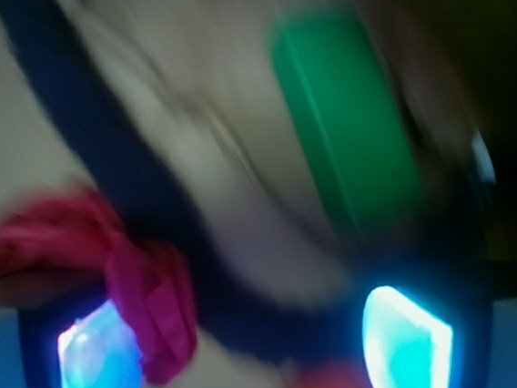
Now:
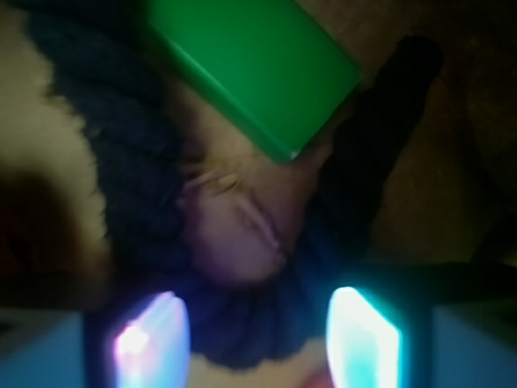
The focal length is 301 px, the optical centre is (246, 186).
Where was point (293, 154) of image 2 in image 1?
moved
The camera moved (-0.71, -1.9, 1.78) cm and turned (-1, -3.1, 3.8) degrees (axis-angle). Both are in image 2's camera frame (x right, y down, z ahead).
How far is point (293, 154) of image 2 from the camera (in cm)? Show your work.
Match in image 1: it moved, so can't triangulate
Depth by eye ≈ 7.0 cm
